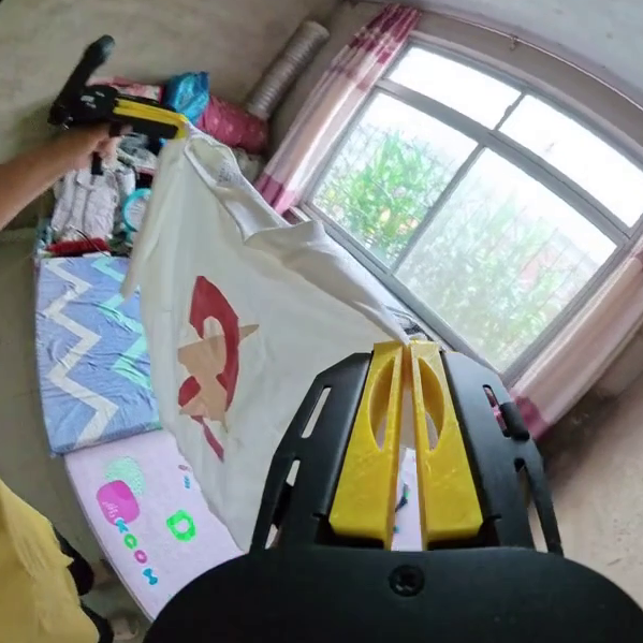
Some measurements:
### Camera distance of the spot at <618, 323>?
0.992 metres

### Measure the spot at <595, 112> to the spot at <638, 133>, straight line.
0.287 metres

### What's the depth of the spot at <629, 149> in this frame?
0.949 metres

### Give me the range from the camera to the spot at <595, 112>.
1.007 metres

